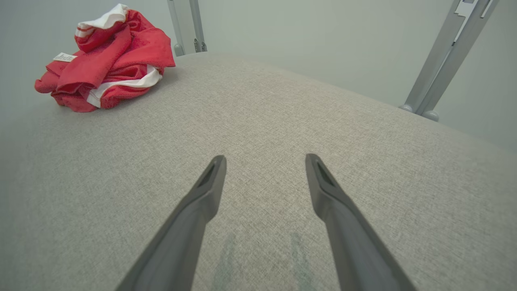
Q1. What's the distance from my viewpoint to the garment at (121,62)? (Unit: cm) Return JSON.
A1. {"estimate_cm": 29.5}

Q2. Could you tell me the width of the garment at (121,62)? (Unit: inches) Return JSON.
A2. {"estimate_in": 5.0}

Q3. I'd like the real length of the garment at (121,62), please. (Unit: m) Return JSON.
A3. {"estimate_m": 0.196}

